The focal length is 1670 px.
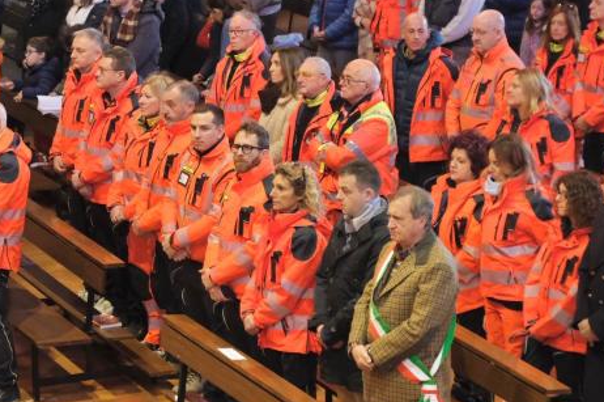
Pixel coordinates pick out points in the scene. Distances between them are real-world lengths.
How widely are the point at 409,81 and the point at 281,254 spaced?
3.51 m

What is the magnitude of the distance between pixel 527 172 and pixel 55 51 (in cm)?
595

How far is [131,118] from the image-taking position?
34.5ft

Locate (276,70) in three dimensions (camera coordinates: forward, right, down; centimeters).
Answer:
(1085, -17, -85)

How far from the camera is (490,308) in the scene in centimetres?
883

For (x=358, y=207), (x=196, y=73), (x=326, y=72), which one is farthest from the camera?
(x=196, y=73)

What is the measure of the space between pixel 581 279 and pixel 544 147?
206 centimetres

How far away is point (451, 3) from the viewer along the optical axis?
13095 mm

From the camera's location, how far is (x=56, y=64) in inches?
526

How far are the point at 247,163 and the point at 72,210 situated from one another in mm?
2724

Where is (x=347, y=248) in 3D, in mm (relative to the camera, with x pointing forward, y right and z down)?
(7938, 215, 224)

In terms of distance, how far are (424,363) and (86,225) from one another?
438cm

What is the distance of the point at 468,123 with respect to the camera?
1114 cm

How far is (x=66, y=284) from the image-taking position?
39.2ft

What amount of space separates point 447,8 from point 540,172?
3.35m

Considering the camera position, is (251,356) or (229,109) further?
(229,109)

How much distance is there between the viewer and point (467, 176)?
29.3 ft

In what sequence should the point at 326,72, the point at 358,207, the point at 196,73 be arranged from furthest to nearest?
the point at 196,73
the point at 326,72
the point at 358,207

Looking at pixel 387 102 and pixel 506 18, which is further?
pixel 506 18

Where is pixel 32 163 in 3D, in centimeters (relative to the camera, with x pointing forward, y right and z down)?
(1260, -204, -29)

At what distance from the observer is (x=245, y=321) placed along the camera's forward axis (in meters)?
8.49

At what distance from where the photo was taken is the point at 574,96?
12.0 metres
